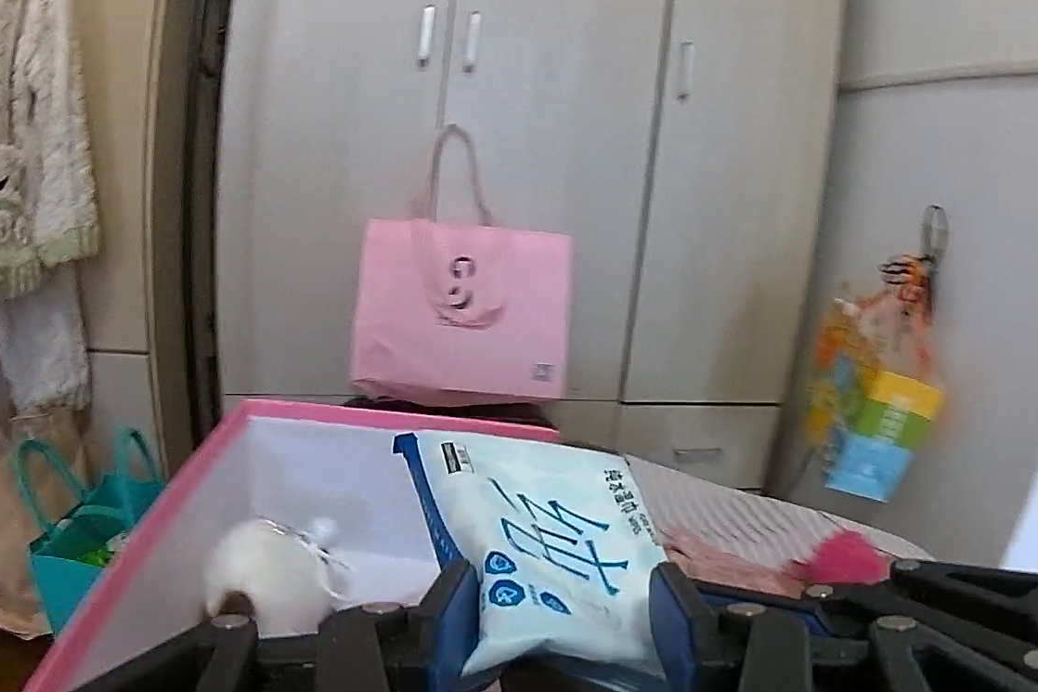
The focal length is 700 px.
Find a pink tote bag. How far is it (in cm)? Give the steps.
Location: (461, 311)
Edges: (361, 260), (570, 272)
Span in the image = √((570 - 361)² + (272 - 260)²) = 209 px
True span ≈ 31.5 cm
Depth = focal length × true span / span in the image = 700 × 31.5 / 209 = 105.5 cm
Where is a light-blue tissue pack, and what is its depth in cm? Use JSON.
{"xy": [554, 529], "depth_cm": 16.9}
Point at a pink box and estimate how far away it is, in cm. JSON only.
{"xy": [291, 462], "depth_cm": 43.2}
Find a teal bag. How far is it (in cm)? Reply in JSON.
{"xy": [111, 508], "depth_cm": 94.1}
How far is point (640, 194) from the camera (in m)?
1.119
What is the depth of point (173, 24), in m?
0.954
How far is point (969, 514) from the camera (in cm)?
80.7
